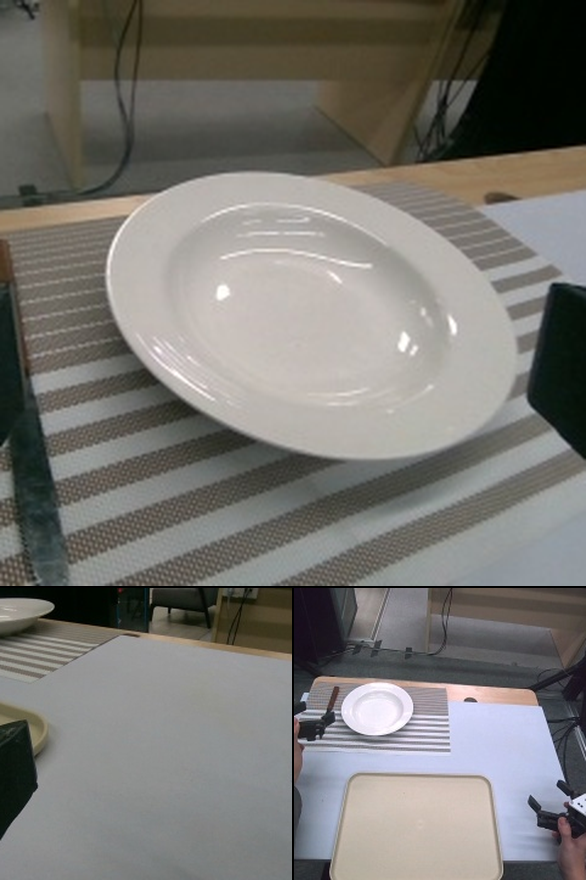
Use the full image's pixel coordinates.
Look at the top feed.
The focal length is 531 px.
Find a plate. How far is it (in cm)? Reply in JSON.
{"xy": [308, 306], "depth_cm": 31.0}
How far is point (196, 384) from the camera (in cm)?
22.4
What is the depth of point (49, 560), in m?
0.193
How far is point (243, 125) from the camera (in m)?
2.018
